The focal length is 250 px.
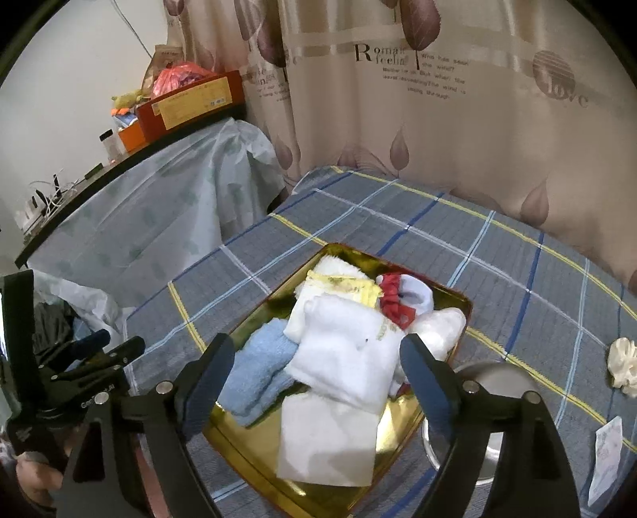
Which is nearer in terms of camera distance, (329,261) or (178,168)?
(329,261)

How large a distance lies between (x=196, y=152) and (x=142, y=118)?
0.215m

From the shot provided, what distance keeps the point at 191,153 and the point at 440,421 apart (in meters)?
0.796

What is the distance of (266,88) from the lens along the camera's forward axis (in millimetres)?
408

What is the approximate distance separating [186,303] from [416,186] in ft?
1.464

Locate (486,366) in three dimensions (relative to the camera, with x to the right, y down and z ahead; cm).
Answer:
(14.5, 8.2, 16.3)

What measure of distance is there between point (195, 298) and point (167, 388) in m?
0.275

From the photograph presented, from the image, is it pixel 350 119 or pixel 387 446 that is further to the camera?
pixel 350 119

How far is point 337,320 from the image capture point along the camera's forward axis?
0.163 m

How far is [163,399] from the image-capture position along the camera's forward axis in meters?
0.061

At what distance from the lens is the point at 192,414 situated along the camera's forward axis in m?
0.062

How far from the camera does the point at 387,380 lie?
146 mm

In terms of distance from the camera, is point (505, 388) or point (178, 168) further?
point (178, 168)

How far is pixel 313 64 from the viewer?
352 millimetres

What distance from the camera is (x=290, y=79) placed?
37.4 cm

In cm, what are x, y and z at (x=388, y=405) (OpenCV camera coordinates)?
(6.2, 11.9, 18.6)

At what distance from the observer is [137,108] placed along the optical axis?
0.424m

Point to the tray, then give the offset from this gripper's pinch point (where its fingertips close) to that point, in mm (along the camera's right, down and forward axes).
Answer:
(255, 450), offset (-57, 124, 41)
